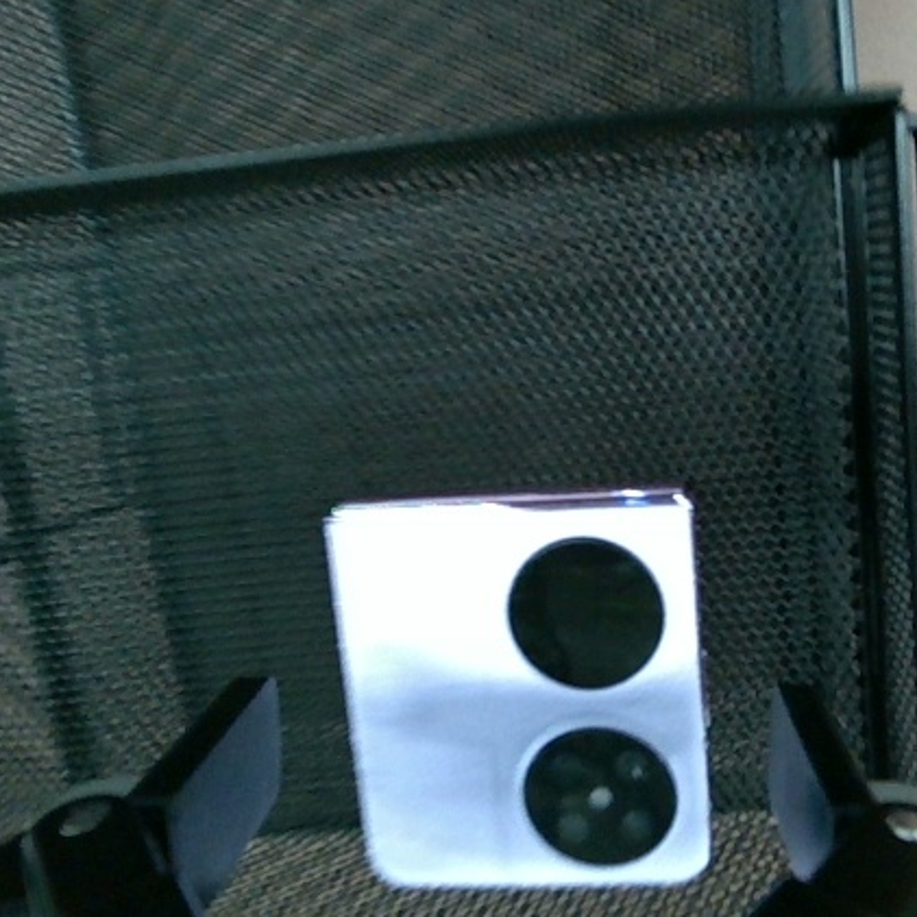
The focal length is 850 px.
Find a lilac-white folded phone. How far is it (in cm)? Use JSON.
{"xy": [519, 708], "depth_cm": 17.3}
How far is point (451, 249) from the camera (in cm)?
29.9
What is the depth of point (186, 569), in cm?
32.0
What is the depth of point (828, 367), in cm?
18.0
